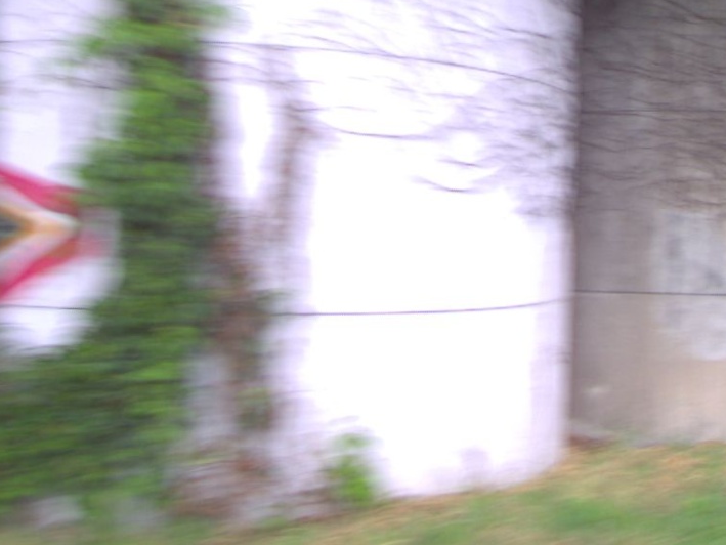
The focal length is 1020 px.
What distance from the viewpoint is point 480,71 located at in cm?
651

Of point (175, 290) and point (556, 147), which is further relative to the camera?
point (556, 147)

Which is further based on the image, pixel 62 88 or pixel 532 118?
pixel 532 118

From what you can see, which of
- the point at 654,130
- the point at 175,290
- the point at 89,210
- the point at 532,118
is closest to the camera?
the point at 175,290

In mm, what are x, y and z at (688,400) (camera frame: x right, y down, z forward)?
(2782, 1045, 8569)

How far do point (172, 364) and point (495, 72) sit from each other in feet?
8.95

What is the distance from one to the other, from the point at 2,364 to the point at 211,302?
4.39 feet

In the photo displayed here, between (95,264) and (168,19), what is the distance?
1436 millimetres

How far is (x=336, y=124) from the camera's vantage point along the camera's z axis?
607 centimetres

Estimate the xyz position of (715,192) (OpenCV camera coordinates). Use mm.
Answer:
(2997, -660, 8523)

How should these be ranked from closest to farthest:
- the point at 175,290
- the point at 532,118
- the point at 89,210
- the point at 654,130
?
the point at 175,290 < the point at 89,210 < the point at 532,118 < the point at 654,130

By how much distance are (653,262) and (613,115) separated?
49.7 inches

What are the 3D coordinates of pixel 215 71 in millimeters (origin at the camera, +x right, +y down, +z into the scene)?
(-840, -1106, 5844)

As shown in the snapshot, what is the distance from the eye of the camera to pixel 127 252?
572 centimetres

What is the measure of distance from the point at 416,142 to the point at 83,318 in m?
2.21

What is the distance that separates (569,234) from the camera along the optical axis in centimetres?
876

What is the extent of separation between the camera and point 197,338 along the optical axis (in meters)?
5.96

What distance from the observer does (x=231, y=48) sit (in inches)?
233

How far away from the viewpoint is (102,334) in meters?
5.83

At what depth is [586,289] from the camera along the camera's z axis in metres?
8.79

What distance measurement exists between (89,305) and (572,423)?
183 inches

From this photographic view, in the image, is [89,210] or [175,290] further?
[89,210]

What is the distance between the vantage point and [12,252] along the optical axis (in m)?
6.20
